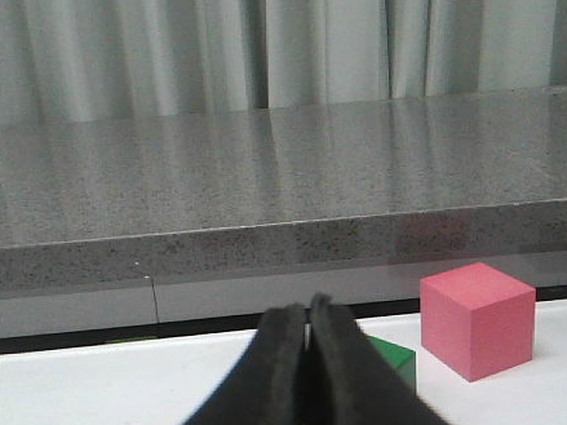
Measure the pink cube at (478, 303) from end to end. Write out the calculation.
Physical span ≈ 9.1 cm
Edges: (478, 262), (478, 377)
Span in the image = 377 − 262 = 115 px
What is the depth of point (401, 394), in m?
0.09
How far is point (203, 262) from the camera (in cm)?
53.9
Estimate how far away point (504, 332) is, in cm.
46.3
